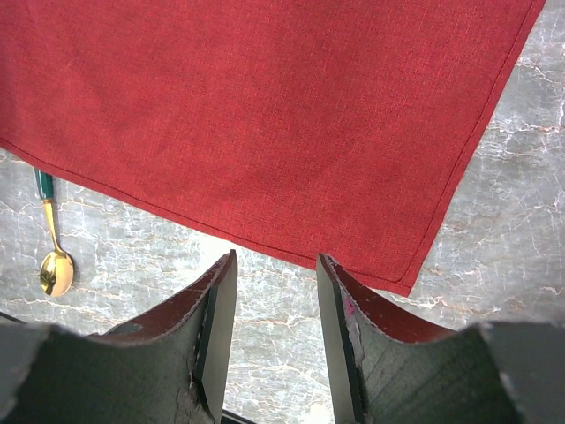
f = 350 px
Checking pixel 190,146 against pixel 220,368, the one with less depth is pixel 220,368.
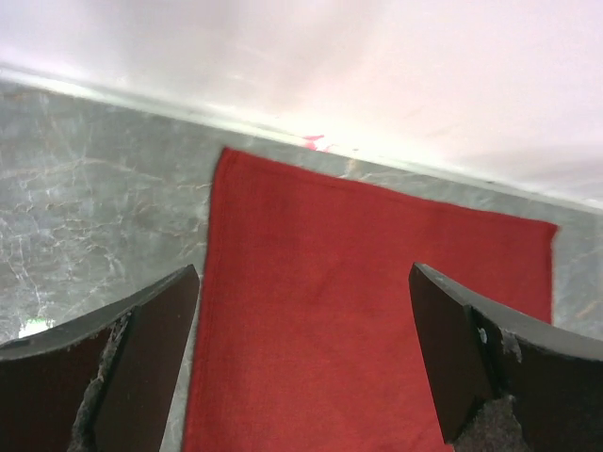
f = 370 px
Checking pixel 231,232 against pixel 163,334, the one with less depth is pixel 163,334.
